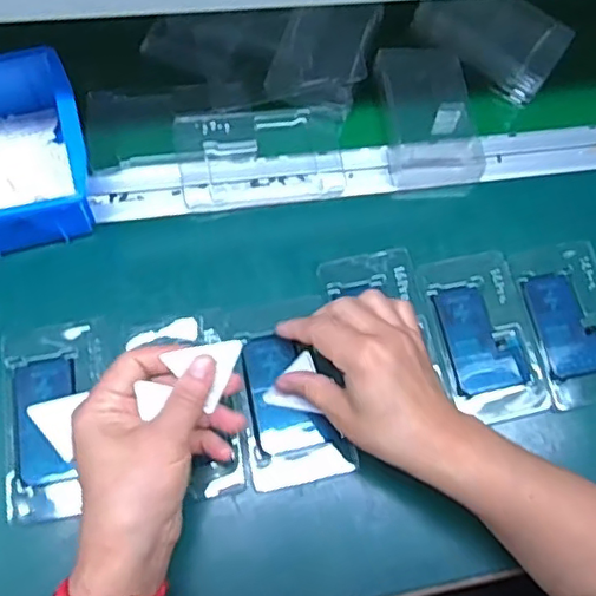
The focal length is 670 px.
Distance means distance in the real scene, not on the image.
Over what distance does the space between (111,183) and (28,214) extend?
0.080 meters

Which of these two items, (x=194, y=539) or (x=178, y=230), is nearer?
(x=194, y=539)

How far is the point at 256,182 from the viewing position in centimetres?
55.0

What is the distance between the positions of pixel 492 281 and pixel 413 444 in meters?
0.171

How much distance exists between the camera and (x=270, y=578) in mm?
448

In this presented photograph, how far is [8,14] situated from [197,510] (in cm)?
32.2

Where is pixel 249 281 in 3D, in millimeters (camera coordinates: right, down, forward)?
(-36, -13, 509)

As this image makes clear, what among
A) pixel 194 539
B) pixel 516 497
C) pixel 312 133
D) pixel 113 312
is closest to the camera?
pixel 516 497

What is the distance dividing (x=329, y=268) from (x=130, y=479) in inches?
8.87

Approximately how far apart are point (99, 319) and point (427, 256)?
0.824 ft

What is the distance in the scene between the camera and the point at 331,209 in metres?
0.537

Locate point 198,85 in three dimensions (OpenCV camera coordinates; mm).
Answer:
(-81, -175, 545)

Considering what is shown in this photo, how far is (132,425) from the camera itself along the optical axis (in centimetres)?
37.6

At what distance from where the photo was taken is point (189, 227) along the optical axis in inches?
20.62

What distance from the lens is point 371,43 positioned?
1.866ft

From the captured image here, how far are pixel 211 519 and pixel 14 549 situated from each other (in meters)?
0.123

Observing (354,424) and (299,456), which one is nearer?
(354,424)

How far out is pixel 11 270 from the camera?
0.500 meters

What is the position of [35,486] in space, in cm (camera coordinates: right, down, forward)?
(-16.9, 12.2, 45.1)

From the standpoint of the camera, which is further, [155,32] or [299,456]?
[155,32]

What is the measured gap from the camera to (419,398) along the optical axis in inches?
16.29

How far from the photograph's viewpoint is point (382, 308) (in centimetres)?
44.9

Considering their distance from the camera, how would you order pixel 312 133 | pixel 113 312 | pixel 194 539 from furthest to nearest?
pixel 312 133 > pixel 113 312 > pixel 194 539
